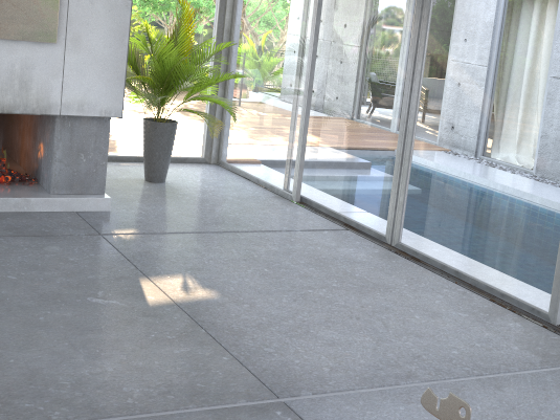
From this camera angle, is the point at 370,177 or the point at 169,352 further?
the point at 370,177

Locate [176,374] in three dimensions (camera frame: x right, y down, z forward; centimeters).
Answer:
(-50, 79, 452)

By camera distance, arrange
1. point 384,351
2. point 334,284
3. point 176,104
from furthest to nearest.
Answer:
point 176,104 → point 334,284 → point 384,351

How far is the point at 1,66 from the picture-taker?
22.6ft

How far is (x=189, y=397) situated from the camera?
169 inches

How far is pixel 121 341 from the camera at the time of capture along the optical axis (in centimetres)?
485

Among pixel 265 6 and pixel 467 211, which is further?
pixel 265 6

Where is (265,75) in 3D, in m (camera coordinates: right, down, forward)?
(-0.15, -1.34, 9.22)

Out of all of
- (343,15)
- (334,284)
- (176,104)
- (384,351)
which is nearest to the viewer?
(384,351)

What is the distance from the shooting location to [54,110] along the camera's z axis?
7.16 metres

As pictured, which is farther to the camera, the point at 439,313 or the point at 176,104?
the point at 176,104

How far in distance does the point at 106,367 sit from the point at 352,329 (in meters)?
1.56

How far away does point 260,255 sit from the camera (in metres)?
6.78

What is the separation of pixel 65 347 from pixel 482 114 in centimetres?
336

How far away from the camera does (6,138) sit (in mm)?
8912

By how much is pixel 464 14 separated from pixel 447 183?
1.24 m

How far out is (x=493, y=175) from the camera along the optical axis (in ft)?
21.0

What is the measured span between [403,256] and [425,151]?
823mm

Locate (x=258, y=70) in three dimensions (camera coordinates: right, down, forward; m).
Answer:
(-0.22, -1.41, 9.36)

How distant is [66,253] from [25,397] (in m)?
2.25

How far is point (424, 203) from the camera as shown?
7091 millimetres

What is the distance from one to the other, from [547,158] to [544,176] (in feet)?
0.38

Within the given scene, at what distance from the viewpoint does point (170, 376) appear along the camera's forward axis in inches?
177
